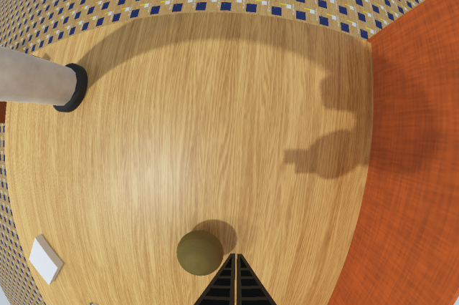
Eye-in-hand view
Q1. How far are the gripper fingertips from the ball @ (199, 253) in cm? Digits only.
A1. 13.4

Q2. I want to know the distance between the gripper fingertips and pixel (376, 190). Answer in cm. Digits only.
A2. 24.9

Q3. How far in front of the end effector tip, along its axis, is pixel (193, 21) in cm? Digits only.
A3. 17.3

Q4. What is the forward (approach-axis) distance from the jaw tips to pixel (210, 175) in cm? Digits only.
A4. 17.0

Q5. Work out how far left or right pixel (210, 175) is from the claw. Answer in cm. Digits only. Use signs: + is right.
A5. -3.7

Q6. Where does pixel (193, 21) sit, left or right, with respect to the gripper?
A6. left

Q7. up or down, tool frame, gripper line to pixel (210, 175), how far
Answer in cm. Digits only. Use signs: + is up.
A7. +2.2

